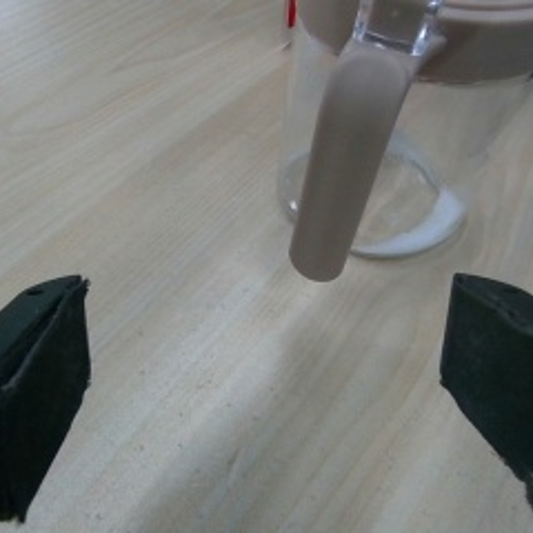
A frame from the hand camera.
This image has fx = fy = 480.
What sign is the beige handle's horizontal offset from centre if rightward counts as positive, negative or positive?
[a] negative
[b] positive
Answer: b
Splitting the photo down the middle, which half would be wrong to throw away if the beige handle is needed, right or left?
[a] right
[b] left
Answer: a
